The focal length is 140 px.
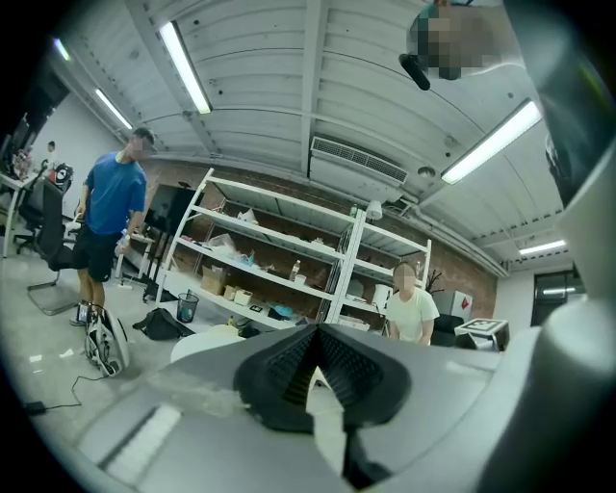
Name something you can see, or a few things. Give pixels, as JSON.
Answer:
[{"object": "thin white wedge", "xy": [325, 409]}]

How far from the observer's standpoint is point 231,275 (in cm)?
153.9

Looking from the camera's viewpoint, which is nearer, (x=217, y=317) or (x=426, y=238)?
(x=217, y=317)

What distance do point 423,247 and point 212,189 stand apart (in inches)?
132.45

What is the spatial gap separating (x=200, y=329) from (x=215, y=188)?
7.262 ft

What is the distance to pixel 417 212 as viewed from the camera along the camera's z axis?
1913 mm

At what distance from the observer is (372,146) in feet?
5.25

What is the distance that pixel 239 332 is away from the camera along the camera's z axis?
1455 mm

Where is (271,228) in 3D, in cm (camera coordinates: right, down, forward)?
(-58.2, -31.1, 207.9)

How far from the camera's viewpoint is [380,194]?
194.7 cm

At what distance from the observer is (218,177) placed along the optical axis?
2.22 m

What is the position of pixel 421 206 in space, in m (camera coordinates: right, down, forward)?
(1.732, -0.687, 1.934)

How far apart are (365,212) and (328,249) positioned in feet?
2.02

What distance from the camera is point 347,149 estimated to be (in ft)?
5.02

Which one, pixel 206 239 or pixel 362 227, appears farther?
pixel 206 239

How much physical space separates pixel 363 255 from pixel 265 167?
2104 millimetres

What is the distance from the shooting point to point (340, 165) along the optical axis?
1.73 meters
